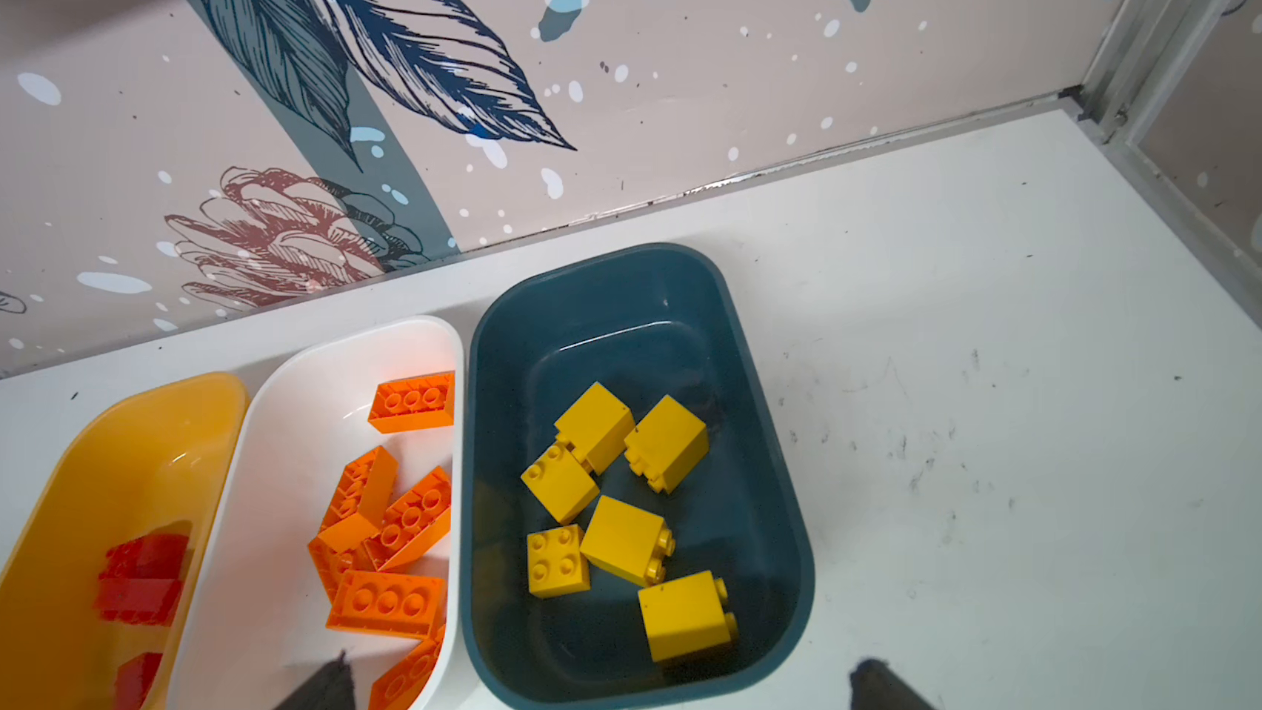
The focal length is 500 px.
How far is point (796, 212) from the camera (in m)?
0.396
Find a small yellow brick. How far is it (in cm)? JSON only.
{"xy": [558, 568], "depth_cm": 28.3}
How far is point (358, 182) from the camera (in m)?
0.453
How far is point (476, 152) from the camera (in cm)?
43.7
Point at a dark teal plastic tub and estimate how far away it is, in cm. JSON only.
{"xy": [627, 322], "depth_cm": 36.7}
